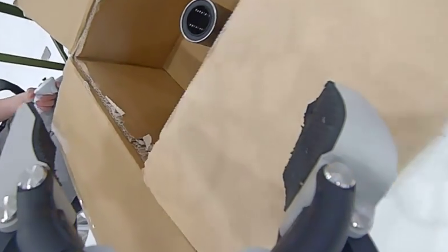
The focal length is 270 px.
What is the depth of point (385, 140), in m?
0.079
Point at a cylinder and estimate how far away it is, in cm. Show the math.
Pixel: (198, 20)
Endpoints: (190, 41), (213, 1)
Apparent size = √((213 - 190)² + (41 - 1)²) = 46 px
Actual size ≈ 5.1 cm
Depth = focal length × actual size / apparent size = 270 × 5.1 / 46 = 29.9 cm
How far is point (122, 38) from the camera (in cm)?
35.3
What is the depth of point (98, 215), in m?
0.278
